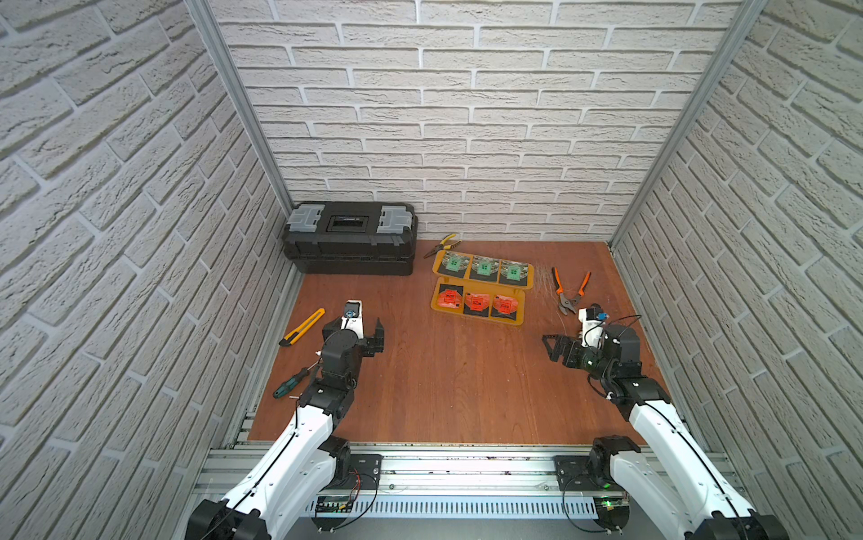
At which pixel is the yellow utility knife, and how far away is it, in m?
(311, 322), 0.998 m
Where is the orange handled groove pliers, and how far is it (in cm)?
(566, 305), 104.4 cm
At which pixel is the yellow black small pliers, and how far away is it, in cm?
(445, 244), 122.0 cm
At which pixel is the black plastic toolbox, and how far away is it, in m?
(360, 238), 1.009 m
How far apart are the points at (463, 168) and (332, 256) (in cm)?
50.1
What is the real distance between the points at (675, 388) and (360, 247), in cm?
102.1
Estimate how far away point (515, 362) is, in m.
0.935
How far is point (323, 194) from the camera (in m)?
1.110
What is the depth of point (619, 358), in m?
0.628
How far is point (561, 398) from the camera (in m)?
0.872
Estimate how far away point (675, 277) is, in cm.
94.6
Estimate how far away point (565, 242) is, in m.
1.246
